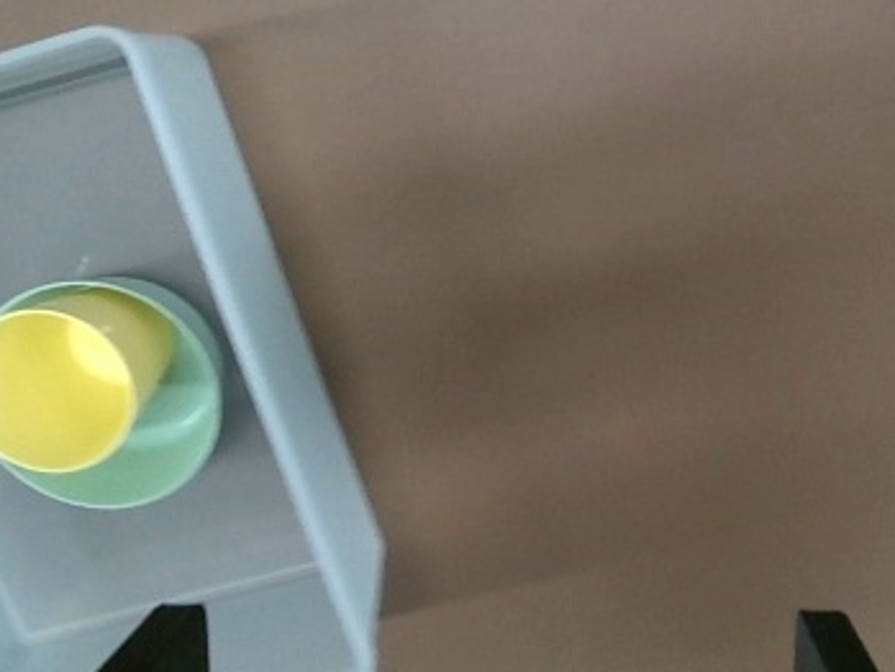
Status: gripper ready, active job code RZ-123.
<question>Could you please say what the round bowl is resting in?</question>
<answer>The bowl is resting in a rectangular tray.</answer>
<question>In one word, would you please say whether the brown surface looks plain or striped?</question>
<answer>Plain</answer>
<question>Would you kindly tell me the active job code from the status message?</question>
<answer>The code is RZ-123.</answer>
<question>Hey, is the spot at (293, 419) within 50 cm of your fingertips right now? Reply YES or NO.</question>
<answer>YES</answer>
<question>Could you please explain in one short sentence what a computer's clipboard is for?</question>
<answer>It temporarily holds copied or cut data so that it can be pasted elsewhere.</answer>
<question>How far the fingers are from the yellow cup at (50, 388) in cm? Leave out the unit.</question>
<answer>34.7</answer>
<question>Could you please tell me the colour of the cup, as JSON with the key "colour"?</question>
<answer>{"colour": "yellow"}</answer>
